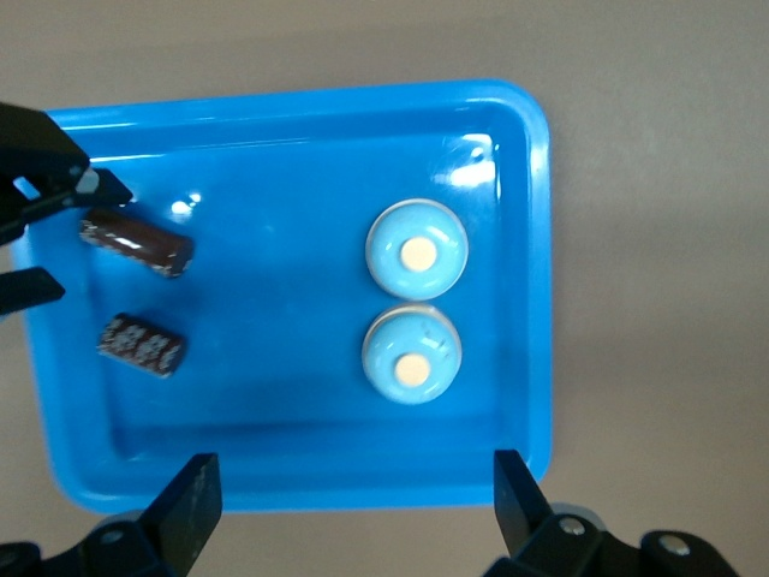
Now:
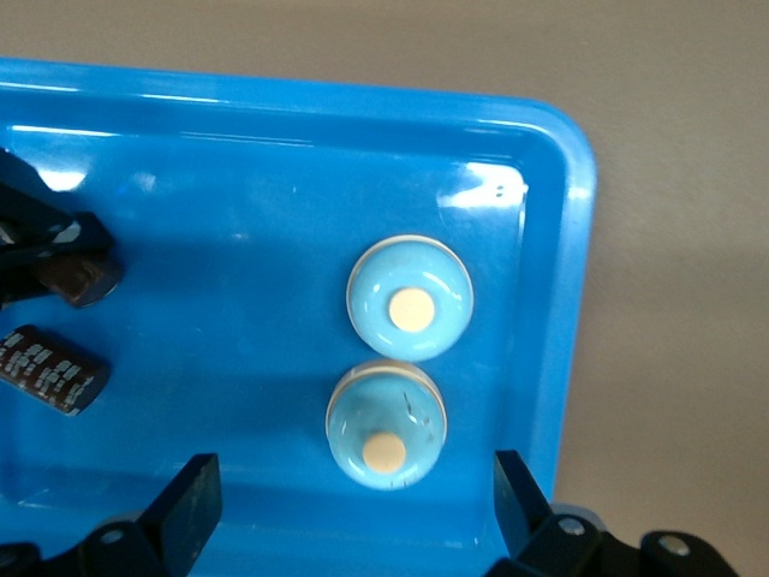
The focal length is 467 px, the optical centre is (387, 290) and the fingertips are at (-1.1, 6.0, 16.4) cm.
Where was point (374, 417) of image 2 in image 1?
[401, 345]
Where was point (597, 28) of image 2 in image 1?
[538, 13]
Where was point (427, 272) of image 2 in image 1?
[427, 225]
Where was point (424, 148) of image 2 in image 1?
[413, 129]
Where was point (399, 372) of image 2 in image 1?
[416, 310]
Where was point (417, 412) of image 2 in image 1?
[434, 336]
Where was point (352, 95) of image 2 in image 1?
[351, 96]
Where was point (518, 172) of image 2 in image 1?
[489, 137]
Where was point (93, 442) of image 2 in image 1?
[182, 400]
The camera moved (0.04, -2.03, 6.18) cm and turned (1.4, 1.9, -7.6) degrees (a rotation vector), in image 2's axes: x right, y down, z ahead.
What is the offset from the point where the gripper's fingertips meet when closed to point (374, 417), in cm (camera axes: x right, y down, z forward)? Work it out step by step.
Match in image 1: (401, 345)
Lens distortion: small
With the camera's turn undone = (401, 345) rotated by (-1.4, -1.9, 7.6) degrees = (377, 357)
Parallax in y = 357 - 417 = -60 px
Pixels from centre = 357 - 290 = 67 px
Depth = (focal length * move down - pixels from centre * move ahead) / parallax = (467 * (-2.03) - 67 * 6.18) / (-60) = (-948.01 - 414.06) / (-60) = -1362.07 / (-60) = 22.7 cm
Right of the camera = (x - centre x) * depth / focal length = (374 - 387) * 22.7 / 467 = -0.6 cm
Down from the camera = (y - centre y) * depth / focal length = (417 - 290) * 22.7 / 467 = 6.2 cm
From the fingertips = (right, down, depth) - fingertips = (-0.6, 6.2, 22.7) - (-1.1, 6.0, 16.4) = (0.5, 0.2, 6.3) cm
Between the fingers? no
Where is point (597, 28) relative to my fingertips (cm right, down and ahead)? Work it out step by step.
Match in image 1: (538, 13)
Lens distortion: small
With the camera's turn undone = (538, 13) rotated by (-1.4, -1.9, 7.6) degrees = (553, 52)
Parallax in x = 553 - 597 = -44 px
Pixels from centre = 553 - 387 = 166 px
Depth = (focal length * move right - pixels from centre * move ahead) / parallax = (467 * 0.04 - 166 * 6.18) / (-44) = (18.68 - 1025.88) / (-44) = -1007.2 / (-44) = 22.9 cm
Right of the camera: about 10.5 cm
Down from the camera: about -13.0 cm
From the fingertips = (right, down, depth) - fingertips = (10.5, -13.0, 22.9) - (-1.1, 6.0, 16.4) = (11.6, -19.0, 6.5) cm
Between the fingers? no
